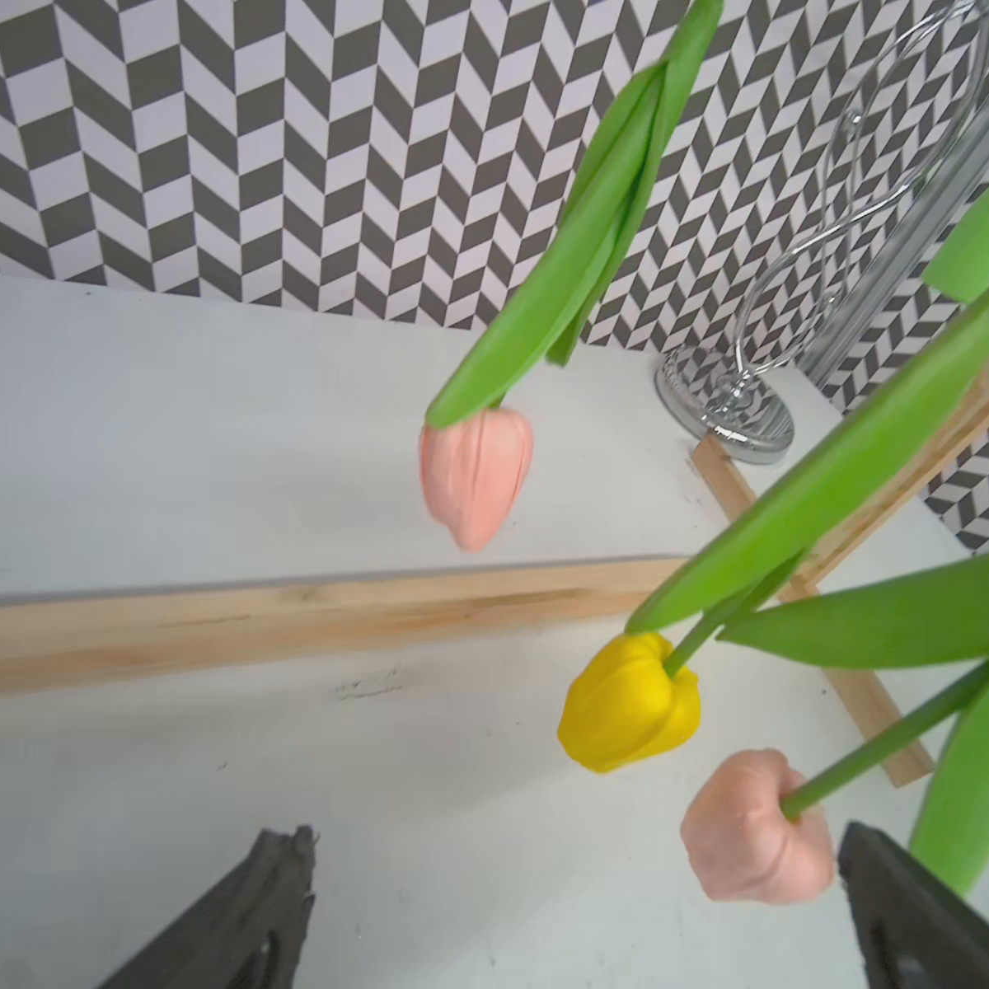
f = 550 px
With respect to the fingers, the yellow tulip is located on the right.
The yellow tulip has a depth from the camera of 16.8 cm.
